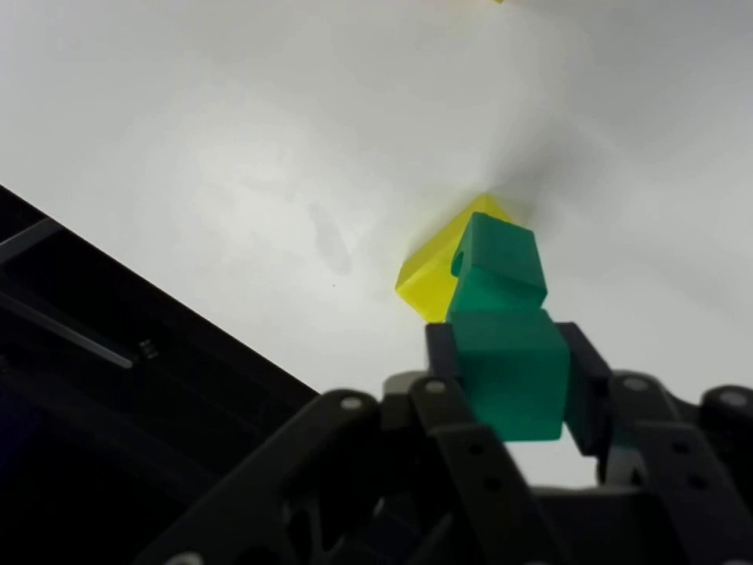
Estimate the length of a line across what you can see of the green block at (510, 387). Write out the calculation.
Real size ≈ 3.8 cm
Edges: (508, 310), (512, 440)
Apparent size = sqrt((512 - 508)^2 + (440 - 310)^2) = 130 px
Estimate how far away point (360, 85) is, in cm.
26.7
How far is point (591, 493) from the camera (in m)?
0.096
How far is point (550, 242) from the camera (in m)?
0.289
